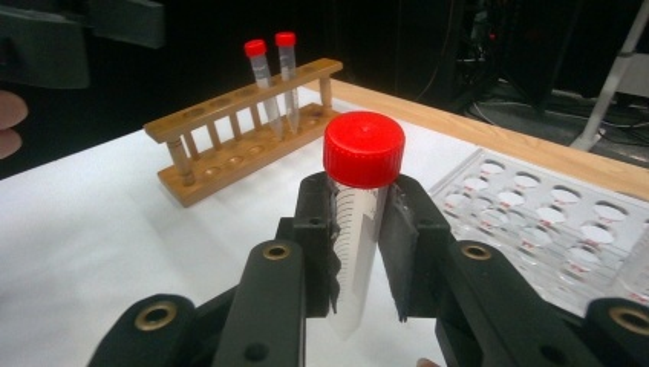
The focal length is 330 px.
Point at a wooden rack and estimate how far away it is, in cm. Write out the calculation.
Pixel: (201, 172)
Edge pixels: (238, 90), (267, 164)
Size in the image = sqrt((267 - 238)**2 + (164 - 90)**2) = 79 px
Real size ~ 8.9 cm
Depth = focal length * real size / size in the image = 330 * 8.9 / 79 = 37.2 cm
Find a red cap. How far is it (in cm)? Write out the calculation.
Pixel: (363, 133)
Edge pixels: (325, 149), (403, 149)
Size in the image = 403 - 325 = 78 px
Real size ~ 1.7 cm
Depth = focal length * real size / size in the image = 330 * 1.7 / 78 = 7.2 cm
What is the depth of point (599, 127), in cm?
152.0
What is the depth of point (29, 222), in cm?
34.7
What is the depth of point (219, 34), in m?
1.158
